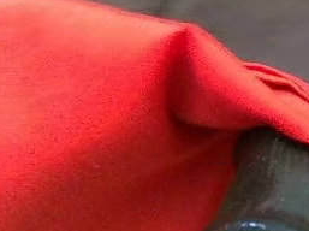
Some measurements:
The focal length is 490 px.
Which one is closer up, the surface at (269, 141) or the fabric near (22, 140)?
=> surface at (269, 141)
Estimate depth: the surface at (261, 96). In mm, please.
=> 67
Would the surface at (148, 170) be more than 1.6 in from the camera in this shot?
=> Yes.
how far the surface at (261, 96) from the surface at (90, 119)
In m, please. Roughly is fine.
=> 0.03
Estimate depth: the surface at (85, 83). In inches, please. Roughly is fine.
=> 3
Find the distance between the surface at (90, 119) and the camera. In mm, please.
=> 81
